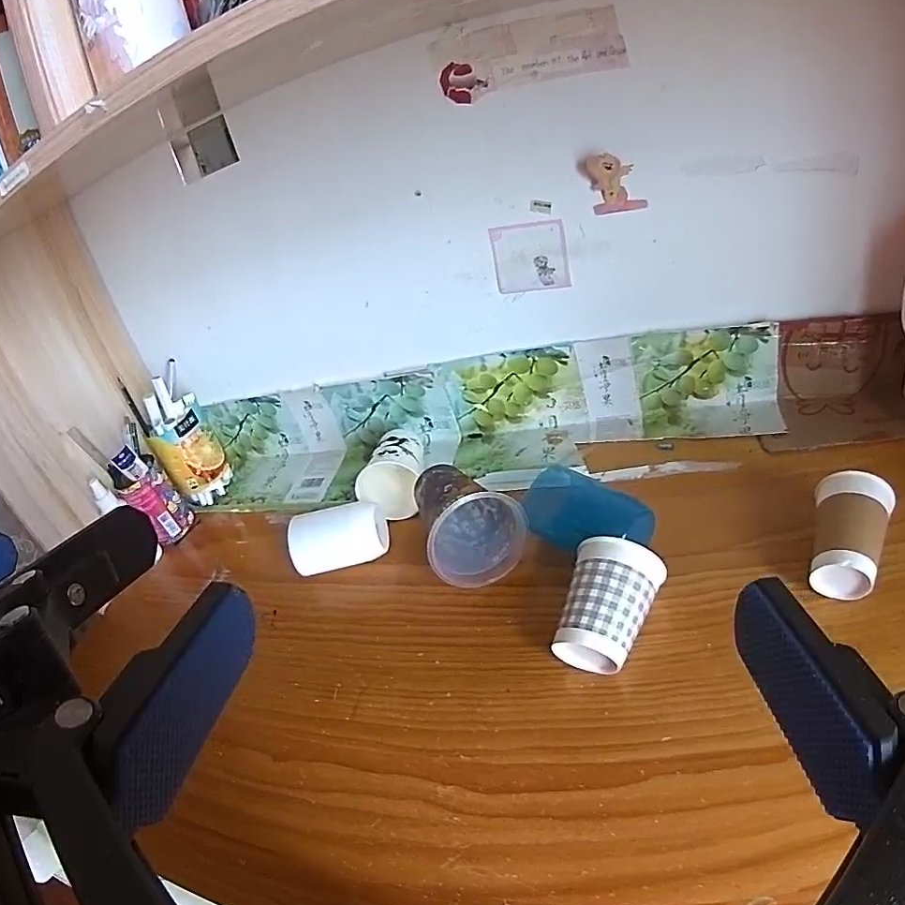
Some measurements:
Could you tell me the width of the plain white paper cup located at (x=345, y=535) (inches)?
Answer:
About 2.3 inches
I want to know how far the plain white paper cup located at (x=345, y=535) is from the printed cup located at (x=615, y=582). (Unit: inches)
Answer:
About 10.4 inches
